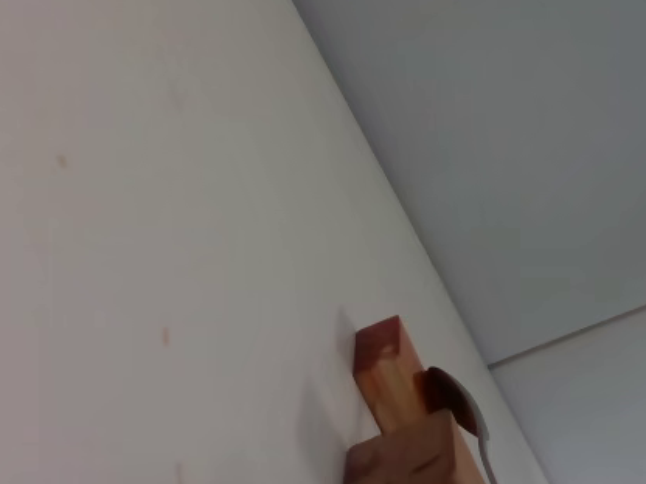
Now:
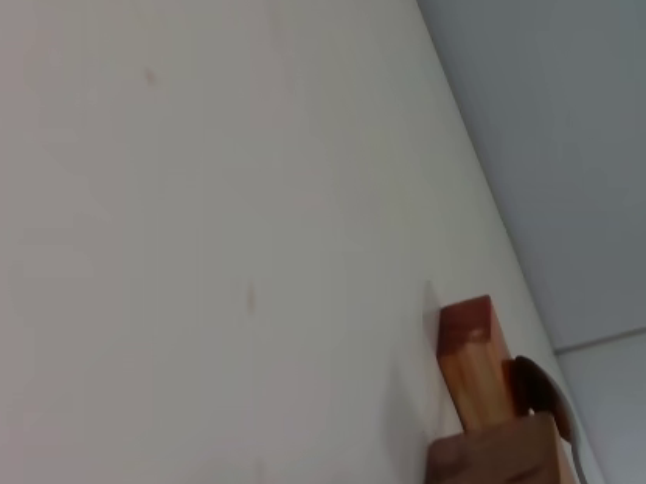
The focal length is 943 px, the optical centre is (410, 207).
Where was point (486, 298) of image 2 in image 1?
[396, 318]
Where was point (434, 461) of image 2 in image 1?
[351, 463]
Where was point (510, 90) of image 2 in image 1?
[415, 124]
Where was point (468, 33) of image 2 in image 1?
[369, 75]
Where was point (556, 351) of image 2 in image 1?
[489, 365]
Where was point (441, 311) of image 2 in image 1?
[356, 334]
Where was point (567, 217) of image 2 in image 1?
[484, 238]
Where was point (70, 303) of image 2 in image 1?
[4, 343]
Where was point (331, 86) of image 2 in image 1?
[230, 141]
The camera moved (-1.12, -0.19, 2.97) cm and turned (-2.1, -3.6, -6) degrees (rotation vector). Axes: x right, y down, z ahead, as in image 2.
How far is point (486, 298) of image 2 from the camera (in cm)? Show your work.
Same point in image 1: (396, 318)
Lens distortion: small
Corrected for the turn = (396, 318) rotated by (2.1, 3.6, 6) degrees = (445, 284)
Shift in x = 445 - 486 = -41 px
Pixels from centre = 445 - 410 = 35 px
Depth = (focal length · move right - pixels from centre · move ahead) / shift = (943 · (-1.12) - 35 · 2.97) / (-41) = (-1056.16 - 103.95) / (-41) = -1160.11 / (-41) = 28.3 cm
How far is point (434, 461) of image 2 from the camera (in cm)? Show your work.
Same point in image 1: (351, 463)
Lens distortion: small
Corrected for the turn = (351, 463) rotated by (2.1, 3.6, 6) degrees = (386, 421)
Shift in x = 386 - 434 = -48 px
Pixels from centre = 386 - 410 = -24 px
Depth = (focal length · move right - pixels from centre · move ahead) / shift = (943 · (-1.12) - (-24) · 2.97) / (-48) = (-1056.16 - (-71.28)) / (-48) = -984.88 / (-48) = 20.5 cm
